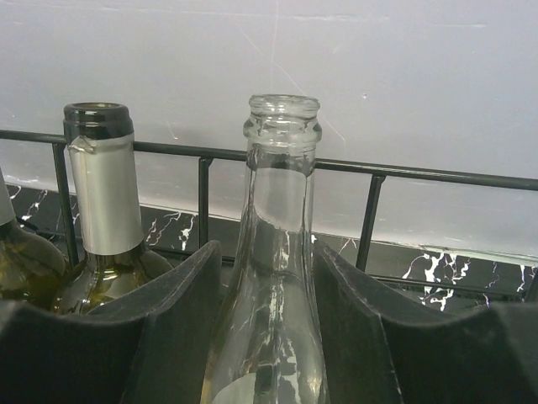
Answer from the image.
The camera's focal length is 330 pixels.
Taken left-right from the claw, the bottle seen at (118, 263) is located 7.5cm to the left.
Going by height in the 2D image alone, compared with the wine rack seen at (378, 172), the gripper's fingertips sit lower.
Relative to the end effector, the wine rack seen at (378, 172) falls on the right.
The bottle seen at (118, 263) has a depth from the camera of 16.6cm.
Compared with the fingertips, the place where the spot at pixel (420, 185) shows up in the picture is higher.
